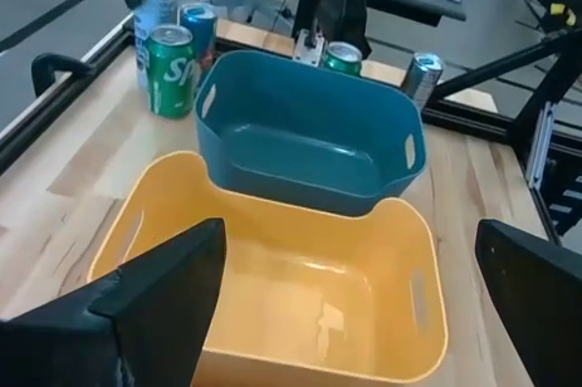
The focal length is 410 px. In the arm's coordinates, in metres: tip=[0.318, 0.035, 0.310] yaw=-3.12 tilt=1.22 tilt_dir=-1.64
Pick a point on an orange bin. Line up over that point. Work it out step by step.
Orange bin: pixel (275, 280)
Going straight down, the gripper lands: below the image
Offset right in the image ≈ 0.016 m
Offset up in the image ≈ 0.182 m
Image right, in the arm's axes = (cos(yaw), sin(yaw)) = (cos(-3.12), sin(-3.12)) = (-1.000, -0.022)
Image up, in the arm's axes = (-sin(yaw), cos(yaw)) = (0.022, -1.000)
Move = offset right × image right + offset up × image up = 0.016 × (-1.000, -0.022) + 0.182 × (0.022, -1.000) = (-0.012, -0.182) m
Goal = tip + move = (0.318, 0.035) + (-0.012, -0.182) = (0.306, -0.147) m
Length of the move = √((-0.012)² + (-0.182)²) = 0.182 m
Lined up to begin with (within 0.02 m)? 0.182 ≥ 0.02, so no
